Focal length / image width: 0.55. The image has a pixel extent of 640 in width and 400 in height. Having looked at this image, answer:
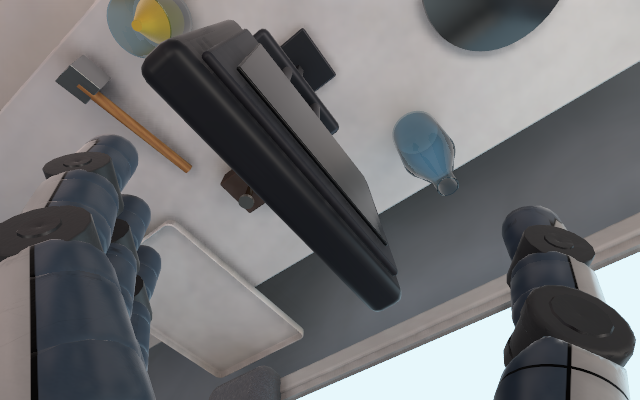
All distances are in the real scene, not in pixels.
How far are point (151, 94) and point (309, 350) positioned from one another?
0.976 metres

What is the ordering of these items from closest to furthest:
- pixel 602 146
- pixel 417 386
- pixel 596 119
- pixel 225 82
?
pixel 225 82 < pixel 417 386 < pixel 602 146 < pixel 596 119

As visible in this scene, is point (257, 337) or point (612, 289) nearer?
point (612, 289)

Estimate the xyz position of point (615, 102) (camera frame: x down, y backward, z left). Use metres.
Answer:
(-0.327, -1.198, -0.991)

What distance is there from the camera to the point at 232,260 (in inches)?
38.76

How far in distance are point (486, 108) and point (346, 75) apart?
12.12 inches

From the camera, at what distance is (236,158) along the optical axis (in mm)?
221

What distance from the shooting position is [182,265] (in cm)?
98.8

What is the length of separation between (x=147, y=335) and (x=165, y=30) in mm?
636

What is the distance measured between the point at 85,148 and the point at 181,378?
6.132 ft

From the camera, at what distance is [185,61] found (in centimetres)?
19.4

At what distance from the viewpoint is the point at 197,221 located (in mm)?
916

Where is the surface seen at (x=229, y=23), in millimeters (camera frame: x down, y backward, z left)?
(-161, -325, 82)

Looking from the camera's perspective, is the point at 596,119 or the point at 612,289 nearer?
the point at 612,289

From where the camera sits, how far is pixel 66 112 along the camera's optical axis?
2.515 ft

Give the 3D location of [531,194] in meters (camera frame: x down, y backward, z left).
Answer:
(-0.018, -1.146, -0.678)

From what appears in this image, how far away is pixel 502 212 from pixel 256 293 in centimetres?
82.4

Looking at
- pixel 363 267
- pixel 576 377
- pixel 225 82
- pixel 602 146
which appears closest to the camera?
pixel 576 377

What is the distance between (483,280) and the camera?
1034 mm

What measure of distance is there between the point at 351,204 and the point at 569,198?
1.045 meters

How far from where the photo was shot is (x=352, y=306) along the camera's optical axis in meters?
1.296

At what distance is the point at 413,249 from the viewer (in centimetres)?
130.7

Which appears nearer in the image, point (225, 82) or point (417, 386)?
point (225, 82)
